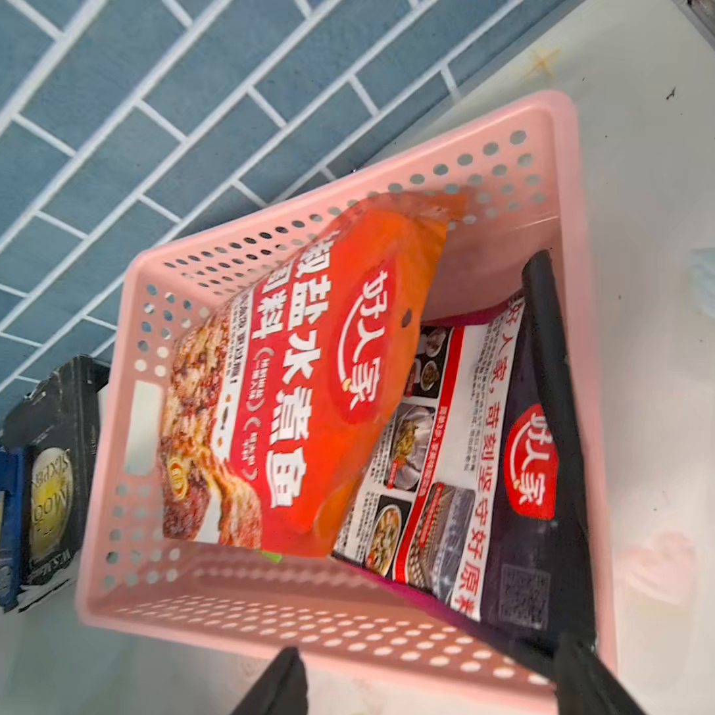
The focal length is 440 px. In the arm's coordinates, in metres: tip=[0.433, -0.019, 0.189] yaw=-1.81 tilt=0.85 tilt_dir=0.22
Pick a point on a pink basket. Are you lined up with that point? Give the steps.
Pink basket: pixel (293, 593)
Going straight down, the gripper lands at: (528, 609)
Error right in the picture: about -0.185 m
Error up in the picture: about -0.010 m (measured in the arm's xy plane; from this camera angle, the point appears above the landing spot)
Picture right, in the arm's axes = (cos(yaw), sin(yaw)) = (cos(-1.81), sin(-1.81)) = (-0.237, -0.972)
Picture up, in the arm's axes = (-sin(yaw), cos(yaw)) = (0.972, -0.237)
Move = error right * picture right + error up * picture up = -0.185 * (-0.237, -0.972) + (-0.010) * (0.972, -0.237) = (0.034, 0.182) m
Goal = tip + move = (0.433, -0.019) + (0.034, 0.182) = (0.467, 0.163) m
Length of the move = sqrt(0.034^2 + 0.182^2) = 0.185 m
Lined up (within 0.02 m)? 0.185 >= 0.02, so no
